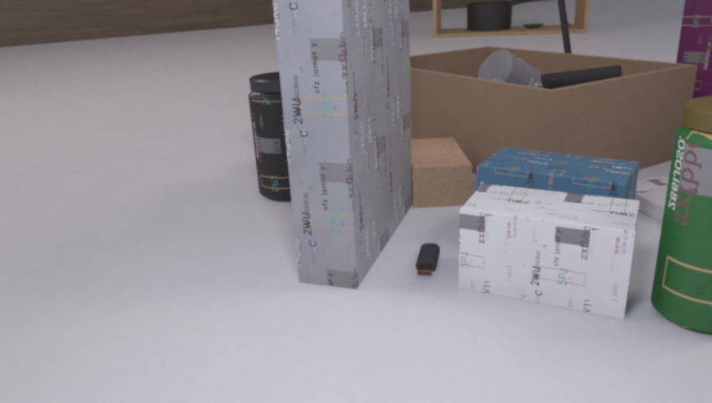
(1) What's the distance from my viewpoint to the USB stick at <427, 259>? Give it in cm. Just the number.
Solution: 49.8
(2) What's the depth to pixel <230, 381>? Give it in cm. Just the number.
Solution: 37.1
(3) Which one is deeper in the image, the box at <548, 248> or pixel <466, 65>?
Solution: pixel <466, 65>
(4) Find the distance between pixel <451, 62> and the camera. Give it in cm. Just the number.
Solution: 98.9
